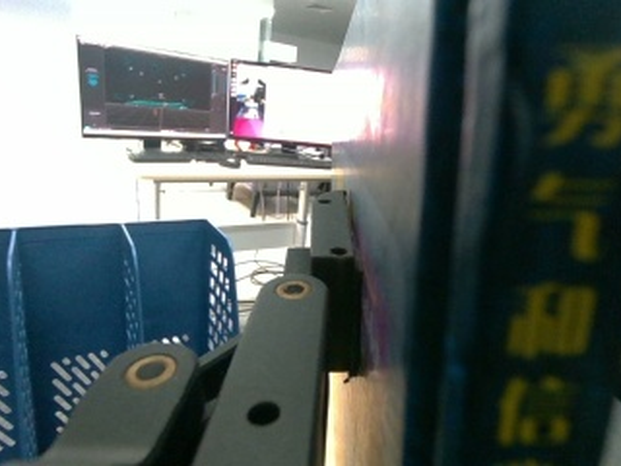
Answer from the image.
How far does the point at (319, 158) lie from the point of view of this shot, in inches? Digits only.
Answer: 83.5
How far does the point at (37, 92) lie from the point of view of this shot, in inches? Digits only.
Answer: 69.5
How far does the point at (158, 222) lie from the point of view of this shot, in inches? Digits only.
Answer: 16.8
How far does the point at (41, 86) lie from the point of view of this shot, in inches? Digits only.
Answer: 69.6
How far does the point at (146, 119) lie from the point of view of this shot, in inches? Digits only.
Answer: 69.2
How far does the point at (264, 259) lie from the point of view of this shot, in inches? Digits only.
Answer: 107.8
